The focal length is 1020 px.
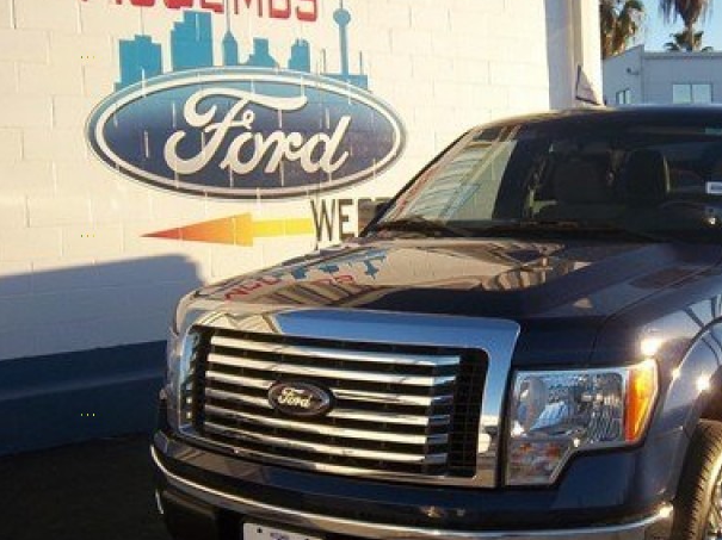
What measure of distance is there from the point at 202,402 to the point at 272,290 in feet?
1.38

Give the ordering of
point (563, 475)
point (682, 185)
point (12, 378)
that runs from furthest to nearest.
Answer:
point (12, 378) > point (682, 185) > point (563, 475)

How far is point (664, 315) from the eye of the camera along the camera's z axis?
289cm

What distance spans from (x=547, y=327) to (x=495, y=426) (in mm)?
306

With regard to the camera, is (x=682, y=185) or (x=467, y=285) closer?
(x=467, y=285)

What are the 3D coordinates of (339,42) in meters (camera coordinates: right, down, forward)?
(-0.15, -1.68, 7.57)

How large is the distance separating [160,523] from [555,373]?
2.72 meters

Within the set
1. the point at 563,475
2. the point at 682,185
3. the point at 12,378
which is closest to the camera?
the point at 563,475

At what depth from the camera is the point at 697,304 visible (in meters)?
3.05

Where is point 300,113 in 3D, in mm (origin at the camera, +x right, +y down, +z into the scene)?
(-431, -1121, 7392)

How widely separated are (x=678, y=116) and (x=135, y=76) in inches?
148

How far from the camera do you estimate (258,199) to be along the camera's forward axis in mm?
7270

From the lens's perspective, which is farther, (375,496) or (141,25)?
(141,25)

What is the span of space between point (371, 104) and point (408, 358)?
202 inches

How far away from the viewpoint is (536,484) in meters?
2.71

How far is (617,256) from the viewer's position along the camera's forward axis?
3379 mm

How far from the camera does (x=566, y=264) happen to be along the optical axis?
10.8ft

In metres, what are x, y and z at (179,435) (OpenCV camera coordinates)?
(-0.59, 0.54, 3.38)

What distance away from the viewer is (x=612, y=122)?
4.39 m

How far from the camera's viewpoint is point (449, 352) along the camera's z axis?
2.80m

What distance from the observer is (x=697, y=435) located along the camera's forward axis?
117 inches

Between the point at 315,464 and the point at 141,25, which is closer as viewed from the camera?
the point at 315,464

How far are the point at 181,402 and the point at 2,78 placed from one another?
3.64 m
